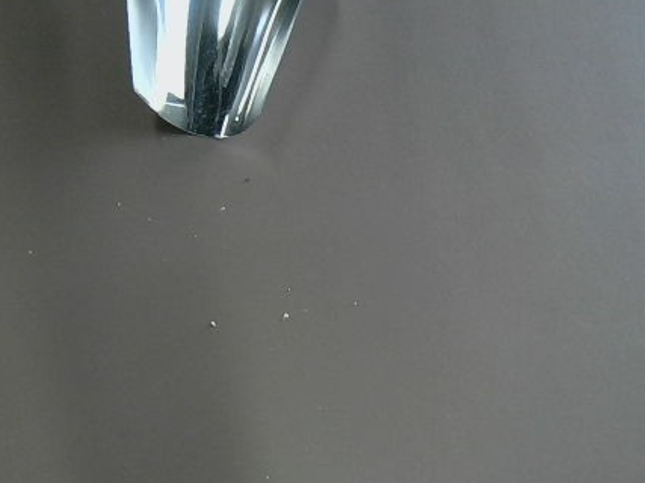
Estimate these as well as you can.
From this vantage point, how far off is the spot at 544,132? Use centimeters.
=> 37.6
From this vantage point, how far off is the spot at 142,12? Use centimeters.
=> 37.3
From this vantage point, how far off is the spot at 541,6? Use centimeters.
=> 38.2
From this vantage point, how far off is the spot at 423,11? Use centimeters.
=> 38.6
From this vantage point, how far off is the spot at 117,209? Use centimeters.
=> 39.1
